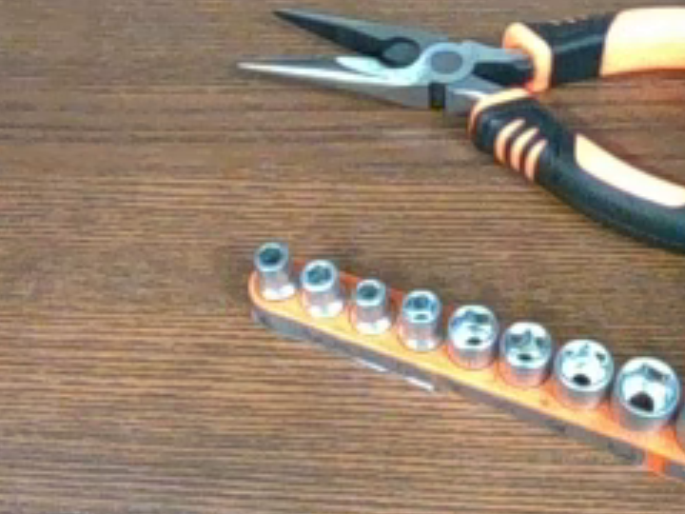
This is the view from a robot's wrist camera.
Operator: How far is the point at x=466, y=329 from me, looking through this camera? [inches] Roughly is fine.
Robot: 8in
Operator: Give the depth of the point at x=623, y=141 relative to the camera. [inches] Roughly is fine.
Robot: 10in
Operator: Depth estimate for the point at x=546, y=418, please. [inches] Roughly is fine.
Robot: 8in
Operator: How far is the point at x=546, y=418 away from the point at x=149, y=167? [inches] Roughly is fine.
Robot: 5in
Operator: Which of the point at x=75, y=386 and the point at x=7, y=198 is at the front, depth-wise?
Robot: the point at x=75, y=386
Operator: If you measured from the camera, would the point at x=652, y=289 or the point at x=149, y=167 be closer?
Robot: the point at x=652, y=289
Operator: So how far is the point at x=7, y=198 from the point at x=652, y=289? [inches] Roughly is fine.
Robot: 7in
